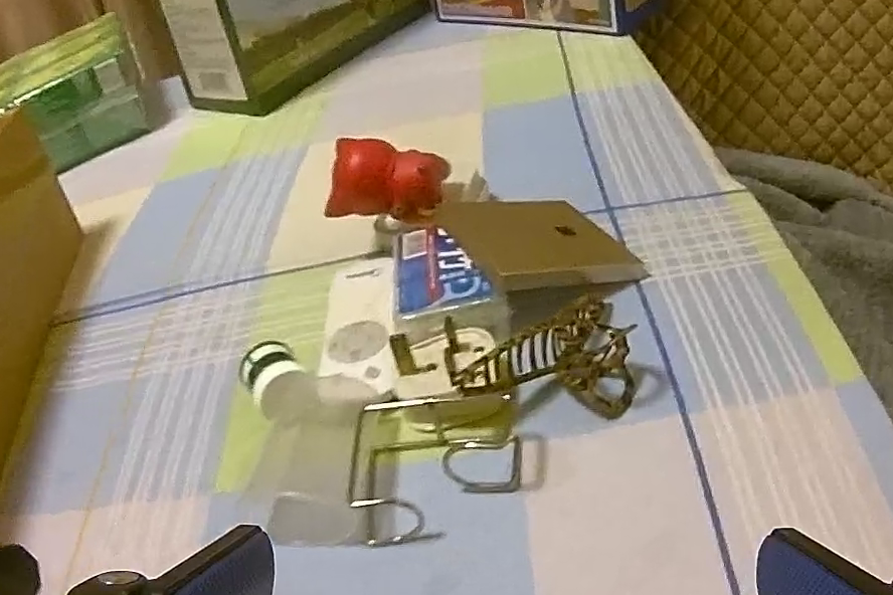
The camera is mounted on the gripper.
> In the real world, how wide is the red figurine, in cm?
approximately 4.2 cm
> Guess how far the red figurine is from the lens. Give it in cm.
approximately 42.0 cm
